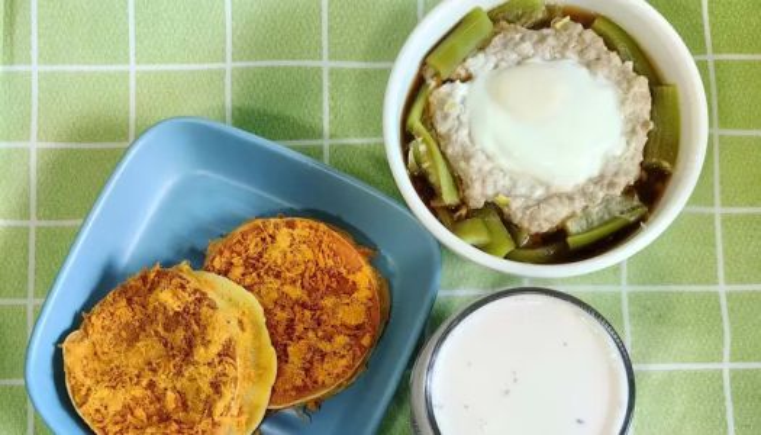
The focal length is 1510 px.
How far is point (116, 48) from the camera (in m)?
0.665
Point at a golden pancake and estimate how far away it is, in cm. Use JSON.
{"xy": [308, 300], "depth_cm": 63.6}
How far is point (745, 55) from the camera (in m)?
0.663
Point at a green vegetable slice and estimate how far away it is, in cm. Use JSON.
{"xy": [664, 128], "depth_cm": 58.7}
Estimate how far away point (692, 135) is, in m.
0.579
